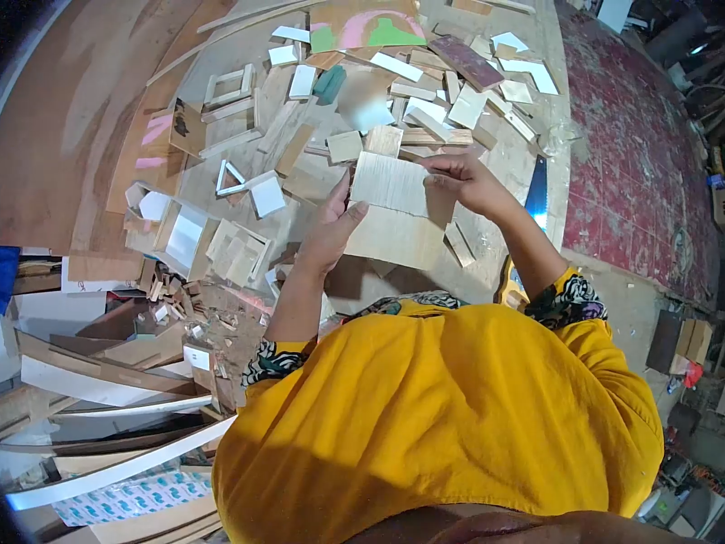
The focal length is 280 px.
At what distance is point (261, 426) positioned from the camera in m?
0.21

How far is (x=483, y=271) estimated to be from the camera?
0.56m

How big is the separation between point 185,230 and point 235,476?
58.2cm

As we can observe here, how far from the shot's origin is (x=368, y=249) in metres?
0.36

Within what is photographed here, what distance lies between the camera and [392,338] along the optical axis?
28.6 centimetres

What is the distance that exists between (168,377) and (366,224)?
156.5 centimetres

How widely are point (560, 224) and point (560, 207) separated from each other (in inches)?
1.69

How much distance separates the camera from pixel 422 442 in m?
0.17

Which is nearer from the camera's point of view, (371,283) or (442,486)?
(442,486)

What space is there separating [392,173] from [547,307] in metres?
0.28

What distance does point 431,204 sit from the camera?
13.64 inches

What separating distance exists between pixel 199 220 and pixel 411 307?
52.0 cm

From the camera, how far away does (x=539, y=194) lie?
0.54 metres

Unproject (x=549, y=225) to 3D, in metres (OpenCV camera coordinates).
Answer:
(0.437, -0.113, 0.542)

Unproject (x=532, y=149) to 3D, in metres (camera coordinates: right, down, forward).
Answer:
(0.405, -0.301, 0.534)

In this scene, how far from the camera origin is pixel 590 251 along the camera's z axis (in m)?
1.11

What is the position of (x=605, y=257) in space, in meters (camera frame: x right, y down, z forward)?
(1.352, -0.097, 1.116)

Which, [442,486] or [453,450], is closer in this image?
[442,486]

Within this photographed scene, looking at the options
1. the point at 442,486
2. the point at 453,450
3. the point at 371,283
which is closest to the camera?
the point at 442,486

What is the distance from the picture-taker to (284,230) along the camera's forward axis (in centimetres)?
57.1

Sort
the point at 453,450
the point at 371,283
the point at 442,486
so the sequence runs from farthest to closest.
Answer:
the point at 371,283
the point at 453,450
the point at 442,486

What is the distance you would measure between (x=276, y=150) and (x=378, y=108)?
9.68 inches
